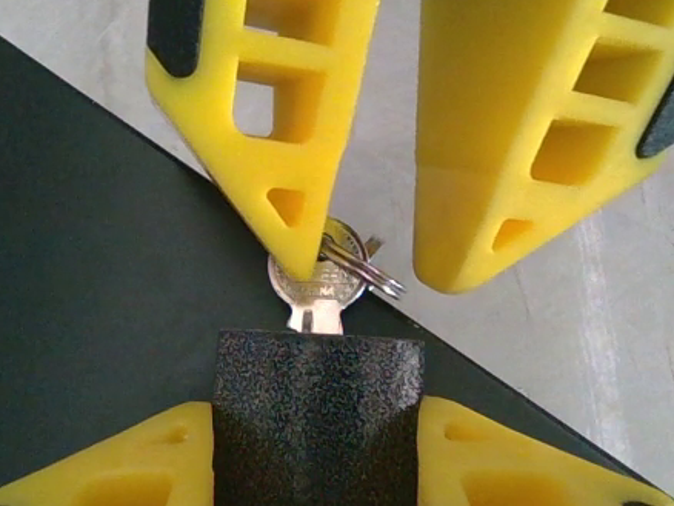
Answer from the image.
distance camera to pixel (142, 300): 4.0 inches
pixel (342, 2) observed depth: 2.7 inches
pixel (174, 97) or pixel (143, 397) in front: pixel (174, 97)
